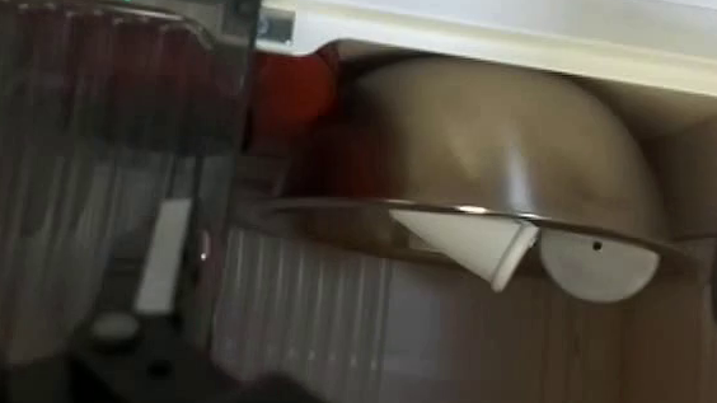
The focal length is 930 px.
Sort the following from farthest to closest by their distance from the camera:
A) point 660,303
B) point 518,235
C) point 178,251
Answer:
point 660,303 → point 518,235 → point 178,251

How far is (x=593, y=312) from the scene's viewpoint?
1.671 feet

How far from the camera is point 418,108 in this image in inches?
14.45

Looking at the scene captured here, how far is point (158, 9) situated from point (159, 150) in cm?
3.6

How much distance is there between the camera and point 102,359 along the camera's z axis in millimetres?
109

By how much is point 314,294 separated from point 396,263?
47 millimetres

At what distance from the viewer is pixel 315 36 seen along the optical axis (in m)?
0.24

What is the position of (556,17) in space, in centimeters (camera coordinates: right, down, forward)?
(5.0, -4.8, 24.2)

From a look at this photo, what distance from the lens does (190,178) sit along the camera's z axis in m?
0.22

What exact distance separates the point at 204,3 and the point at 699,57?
12.9 centimetres

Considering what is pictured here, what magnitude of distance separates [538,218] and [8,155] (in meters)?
0.19

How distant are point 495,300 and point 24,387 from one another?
0.42 m

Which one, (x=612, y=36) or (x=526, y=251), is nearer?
(x=612, y=36)

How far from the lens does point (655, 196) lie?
1.241 feet

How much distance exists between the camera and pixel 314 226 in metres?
0.48

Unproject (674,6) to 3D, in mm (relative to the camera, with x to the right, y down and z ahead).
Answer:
(81, -51, 246)

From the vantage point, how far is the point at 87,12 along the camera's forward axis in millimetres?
225

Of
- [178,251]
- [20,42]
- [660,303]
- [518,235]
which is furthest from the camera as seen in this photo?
[660,303]

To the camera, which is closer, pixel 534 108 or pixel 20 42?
pixel 20 42

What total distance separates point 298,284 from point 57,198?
28.8cm

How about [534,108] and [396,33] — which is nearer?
[396,33]

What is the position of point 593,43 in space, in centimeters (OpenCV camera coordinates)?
(6.0, -4.1, 24.4)

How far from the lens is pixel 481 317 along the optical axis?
1.688 ft
